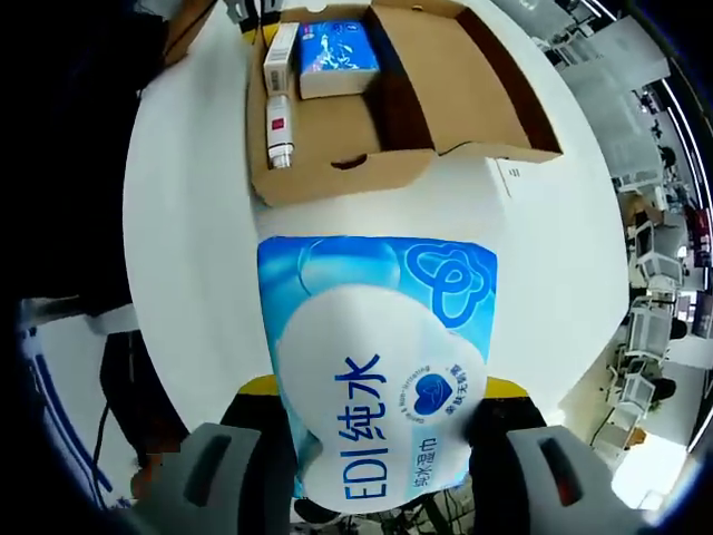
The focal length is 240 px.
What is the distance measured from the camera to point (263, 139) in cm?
20.3

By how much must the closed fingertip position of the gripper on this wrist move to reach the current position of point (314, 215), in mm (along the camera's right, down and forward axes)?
(-75, -116, 118)

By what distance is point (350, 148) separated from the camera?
0.252 metres

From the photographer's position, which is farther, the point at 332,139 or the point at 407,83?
the point at 332,139

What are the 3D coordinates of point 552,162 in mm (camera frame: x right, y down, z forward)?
(358, -220, 331)

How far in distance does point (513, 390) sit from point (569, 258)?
419mm

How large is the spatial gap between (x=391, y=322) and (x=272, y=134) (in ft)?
0.781

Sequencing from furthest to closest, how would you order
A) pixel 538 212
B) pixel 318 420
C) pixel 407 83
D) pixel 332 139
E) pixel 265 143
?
pixel 538 212
pixel 332 139
pixel 265 143
pixel 407 83
pixel 318 420

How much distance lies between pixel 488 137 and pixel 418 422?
0.249 meters

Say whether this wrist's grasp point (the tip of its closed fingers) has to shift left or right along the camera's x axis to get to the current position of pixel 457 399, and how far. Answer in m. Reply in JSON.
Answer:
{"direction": "right", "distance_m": 0.019}

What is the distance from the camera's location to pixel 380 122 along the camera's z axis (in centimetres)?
25.9

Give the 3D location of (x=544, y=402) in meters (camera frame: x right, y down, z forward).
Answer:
(0.352, 0.271, 0.331)

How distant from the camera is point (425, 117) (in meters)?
0.176

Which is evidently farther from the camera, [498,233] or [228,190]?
[498,233]

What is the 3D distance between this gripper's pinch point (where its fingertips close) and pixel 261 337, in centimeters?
17.4

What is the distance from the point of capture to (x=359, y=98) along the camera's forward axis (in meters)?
0.254

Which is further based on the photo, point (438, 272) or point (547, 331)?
point (547, 331)

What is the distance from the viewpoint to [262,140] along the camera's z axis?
0.654 feet

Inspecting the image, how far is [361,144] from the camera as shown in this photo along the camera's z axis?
0.255 metres

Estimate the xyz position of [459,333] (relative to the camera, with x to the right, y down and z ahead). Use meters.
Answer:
(0.028, 0.020, 0.071)

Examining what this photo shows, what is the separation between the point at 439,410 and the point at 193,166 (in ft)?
1.129

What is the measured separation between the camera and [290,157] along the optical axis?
0.700 ft

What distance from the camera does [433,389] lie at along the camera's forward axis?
2.73 inches

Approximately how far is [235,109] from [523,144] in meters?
0.370

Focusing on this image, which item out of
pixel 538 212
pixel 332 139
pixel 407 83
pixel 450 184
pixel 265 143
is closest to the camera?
pixel 407 83

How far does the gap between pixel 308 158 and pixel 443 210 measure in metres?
0.175

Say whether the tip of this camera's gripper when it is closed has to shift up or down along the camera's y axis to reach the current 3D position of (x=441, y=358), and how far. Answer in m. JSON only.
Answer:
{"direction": "up", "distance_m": 0.027}
